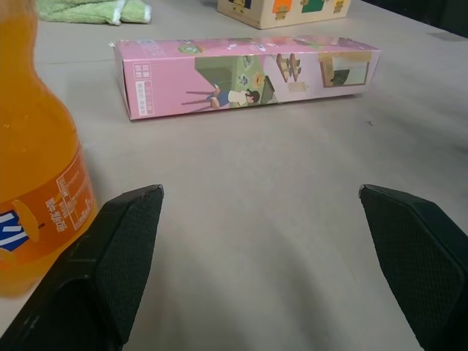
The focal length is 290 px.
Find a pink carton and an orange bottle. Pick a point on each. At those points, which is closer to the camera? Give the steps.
Pink carton: at (170, 77), depth ≈ 22.7 cm
Orange bottle: at (47, 204), depth ≈ 10.5 cm
Compare the depths: 10.5 < 22.7
Closer: orange bottle
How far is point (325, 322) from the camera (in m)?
0.13
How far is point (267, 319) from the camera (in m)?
0.13
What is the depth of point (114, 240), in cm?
6.6
